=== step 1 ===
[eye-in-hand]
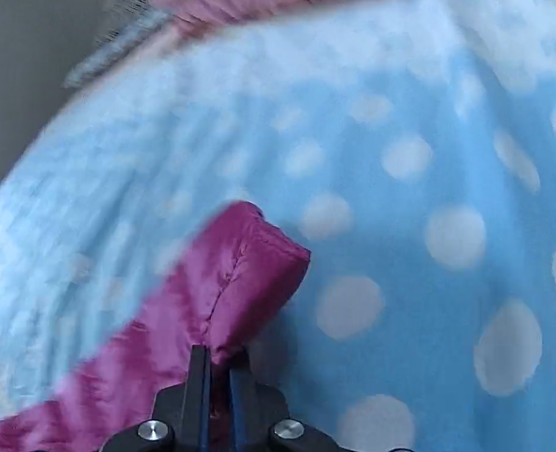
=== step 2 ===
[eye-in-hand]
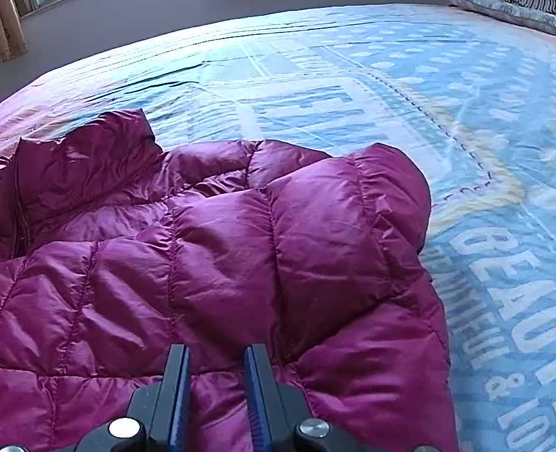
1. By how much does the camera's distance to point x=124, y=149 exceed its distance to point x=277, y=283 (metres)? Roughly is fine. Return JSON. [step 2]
{"estimate_m": 0.11}
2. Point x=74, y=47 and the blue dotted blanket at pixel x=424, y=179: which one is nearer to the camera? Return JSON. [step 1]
{"estimate": "blue dotted blanket at pixel x=424, y=179"}
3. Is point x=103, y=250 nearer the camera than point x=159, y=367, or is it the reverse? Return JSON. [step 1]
{"estimate": "point x=159, y=367"}
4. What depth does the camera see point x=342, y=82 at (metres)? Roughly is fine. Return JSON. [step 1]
{"estimate_m": 0.28}
